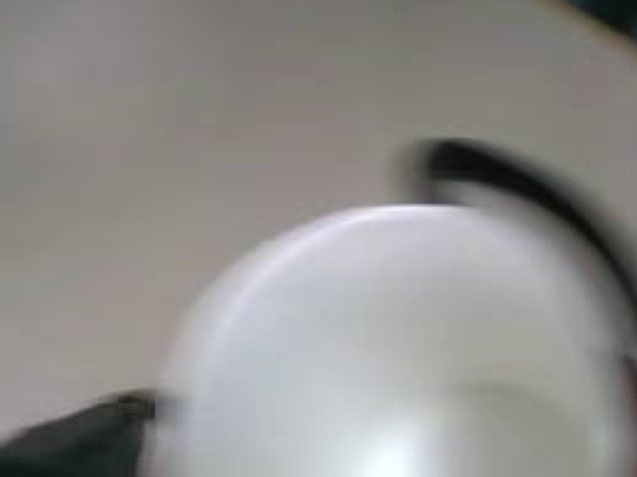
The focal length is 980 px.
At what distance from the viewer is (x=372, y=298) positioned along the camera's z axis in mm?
185

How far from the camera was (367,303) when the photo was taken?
18.5cm

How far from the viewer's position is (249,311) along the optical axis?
17.3 centimetres

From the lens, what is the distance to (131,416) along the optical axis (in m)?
0.100
